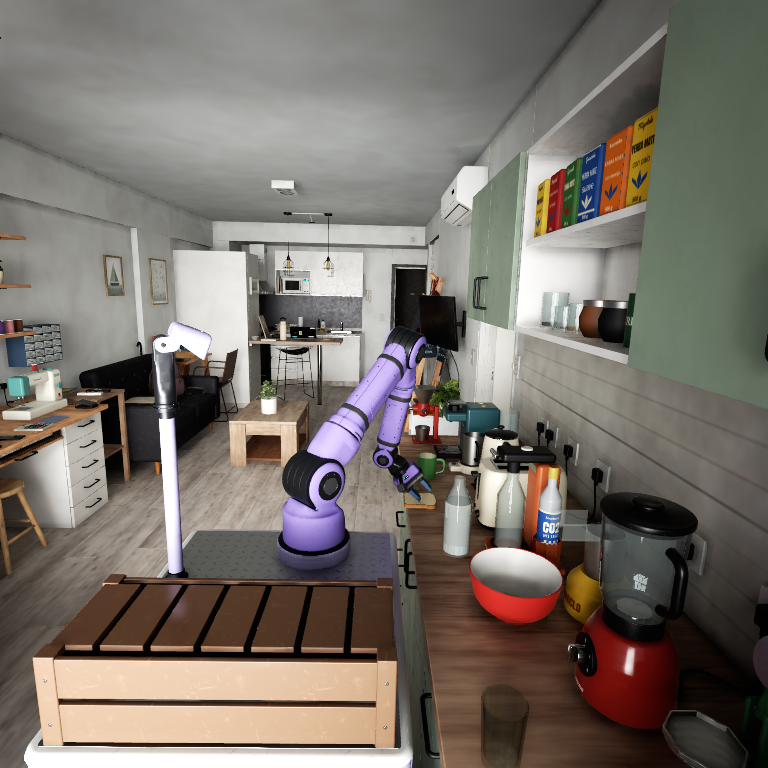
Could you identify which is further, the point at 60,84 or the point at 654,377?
the point at 60,84

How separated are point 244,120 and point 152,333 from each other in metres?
3.367

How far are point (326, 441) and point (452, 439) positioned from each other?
1313 mm

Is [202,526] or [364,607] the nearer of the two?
[364,607]

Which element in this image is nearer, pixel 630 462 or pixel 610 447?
pixel 630 462

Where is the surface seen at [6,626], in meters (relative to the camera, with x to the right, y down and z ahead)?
(-1.805, 1.160, 2.336)

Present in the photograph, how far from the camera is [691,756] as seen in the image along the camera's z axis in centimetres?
62.2

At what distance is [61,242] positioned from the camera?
4043 mm

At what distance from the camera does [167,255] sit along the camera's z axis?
5941 mm

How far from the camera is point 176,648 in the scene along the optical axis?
0.725m

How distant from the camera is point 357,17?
5.866 ft

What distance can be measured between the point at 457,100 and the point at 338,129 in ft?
2.778

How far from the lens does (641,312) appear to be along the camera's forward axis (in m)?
0.811

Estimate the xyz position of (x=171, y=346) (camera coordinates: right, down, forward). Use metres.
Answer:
(-0.446, -0.079, 1.025)

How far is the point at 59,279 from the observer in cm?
402.7

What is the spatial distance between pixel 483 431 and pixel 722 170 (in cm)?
157.5

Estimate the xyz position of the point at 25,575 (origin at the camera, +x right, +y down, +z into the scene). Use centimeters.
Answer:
(-201.4, 107.6, 274.4)

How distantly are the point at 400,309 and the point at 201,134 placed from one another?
7.067 metres

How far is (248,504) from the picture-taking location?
370.5 cm

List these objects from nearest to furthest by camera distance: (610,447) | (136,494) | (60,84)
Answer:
1. (610,447)
2. (60,84)
3. (136,494)

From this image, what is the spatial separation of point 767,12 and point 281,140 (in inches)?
126.64

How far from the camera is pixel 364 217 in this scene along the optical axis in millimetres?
6769

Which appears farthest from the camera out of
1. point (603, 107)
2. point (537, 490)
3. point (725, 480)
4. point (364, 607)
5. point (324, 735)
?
point (537, 490)
